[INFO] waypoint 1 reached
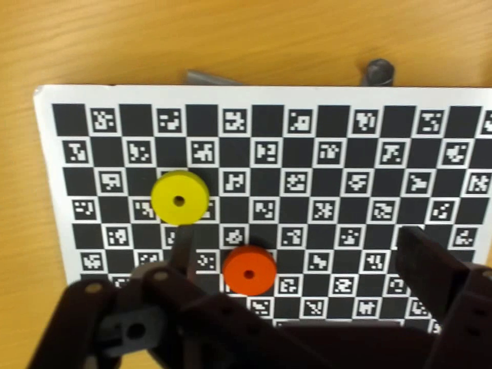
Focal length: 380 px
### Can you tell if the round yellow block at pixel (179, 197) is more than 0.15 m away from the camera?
Yes

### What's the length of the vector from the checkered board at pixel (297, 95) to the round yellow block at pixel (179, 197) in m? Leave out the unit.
0.097

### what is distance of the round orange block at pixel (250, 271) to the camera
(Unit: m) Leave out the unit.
0.263

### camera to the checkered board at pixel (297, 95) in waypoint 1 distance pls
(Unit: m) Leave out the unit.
0.226

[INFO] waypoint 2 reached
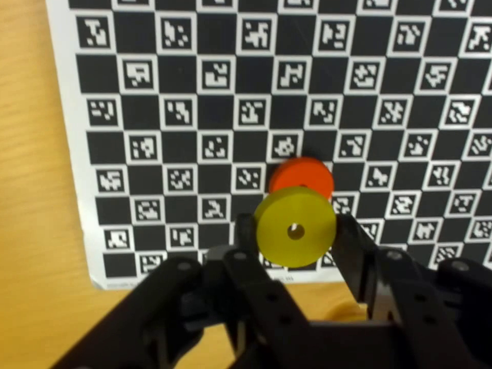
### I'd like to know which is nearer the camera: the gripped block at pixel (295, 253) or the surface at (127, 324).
surface at (127, 324)

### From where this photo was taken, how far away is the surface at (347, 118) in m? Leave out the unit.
0.215

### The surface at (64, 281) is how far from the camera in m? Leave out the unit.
0.244

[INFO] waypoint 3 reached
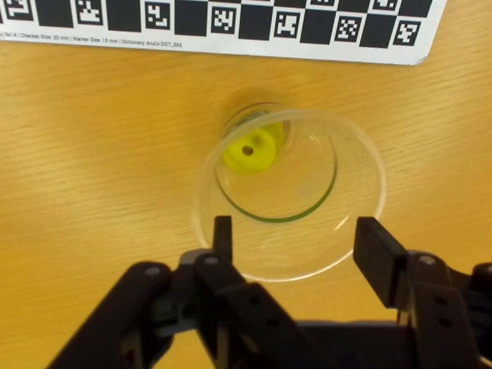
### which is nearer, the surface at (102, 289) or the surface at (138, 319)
surface at (138, 319)

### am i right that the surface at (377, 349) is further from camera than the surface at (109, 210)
No

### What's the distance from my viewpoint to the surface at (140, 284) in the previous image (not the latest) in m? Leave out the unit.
0.107

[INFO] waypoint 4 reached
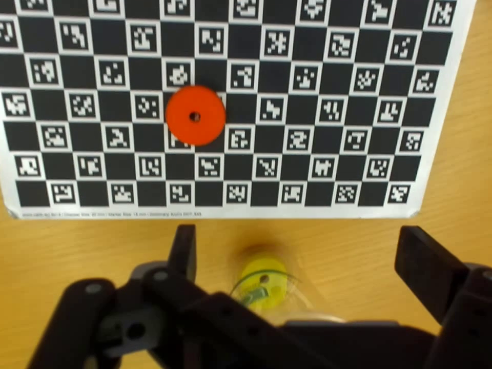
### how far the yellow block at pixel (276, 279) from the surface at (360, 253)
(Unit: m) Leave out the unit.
0.071

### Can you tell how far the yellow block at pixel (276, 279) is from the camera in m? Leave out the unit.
0.296

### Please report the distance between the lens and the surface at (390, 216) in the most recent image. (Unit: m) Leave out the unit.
0.289

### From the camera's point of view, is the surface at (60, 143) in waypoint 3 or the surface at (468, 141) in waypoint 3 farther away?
surface at (468, 141) in waypoint 3

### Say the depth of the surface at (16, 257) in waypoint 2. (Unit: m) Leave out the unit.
0.234

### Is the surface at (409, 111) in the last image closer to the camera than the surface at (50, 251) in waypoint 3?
Yes

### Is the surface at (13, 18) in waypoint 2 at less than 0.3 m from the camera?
Yes

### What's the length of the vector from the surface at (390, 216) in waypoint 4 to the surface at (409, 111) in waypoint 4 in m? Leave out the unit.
0.079

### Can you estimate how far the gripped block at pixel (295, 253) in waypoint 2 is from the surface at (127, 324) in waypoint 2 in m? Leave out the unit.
0.088

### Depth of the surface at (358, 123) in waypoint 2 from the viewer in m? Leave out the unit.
0.217

